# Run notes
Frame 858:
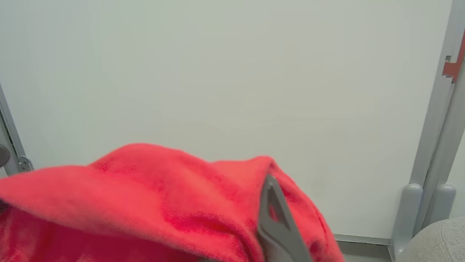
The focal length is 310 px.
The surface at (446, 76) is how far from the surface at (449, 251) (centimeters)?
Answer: Close to 34.7 centimeters.
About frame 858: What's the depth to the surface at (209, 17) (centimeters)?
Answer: The surface at (209, 17) sits about 60.5 centimeters away.
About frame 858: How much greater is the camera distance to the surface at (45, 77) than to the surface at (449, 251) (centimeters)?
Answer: 37.9 centimeters.
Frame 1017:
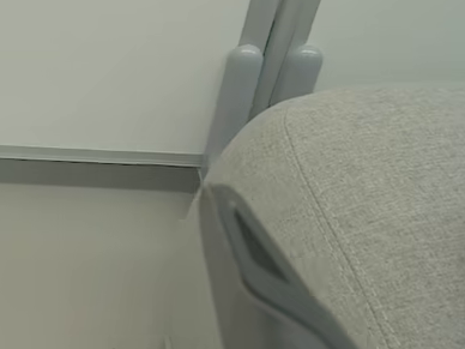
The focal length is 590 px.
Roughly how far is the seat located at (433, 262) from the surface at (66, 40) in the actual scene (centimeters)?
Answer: Looks like 44.9 centimeters.
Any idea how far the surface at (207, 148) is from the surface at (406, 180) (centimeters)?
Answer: The distance is about 41.8 centimeters.
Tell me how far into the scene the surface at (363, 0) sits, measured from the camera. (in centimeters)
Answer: The depth is 68.0 centimeters.
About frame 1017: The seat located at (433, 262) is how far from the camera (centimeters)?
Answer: I'd estimate 30.8 centimeters.
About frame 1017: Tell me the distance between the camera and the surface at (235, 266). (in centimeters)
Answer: Estimated at 9.2 centimeters.
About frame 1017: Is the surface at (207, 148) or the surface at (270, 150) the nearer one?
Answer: That's the surface at (270, 150).
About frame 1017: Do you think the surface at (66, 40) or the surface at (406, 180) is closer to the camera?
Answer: The surface at (406, 180) sits closer.
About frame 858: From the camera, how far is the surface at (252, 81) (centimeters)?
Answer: Maybe 63.4 centimeters.
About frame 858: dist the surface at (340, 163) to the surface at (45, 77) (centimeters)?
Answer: It comes to 68.7 centimeters.
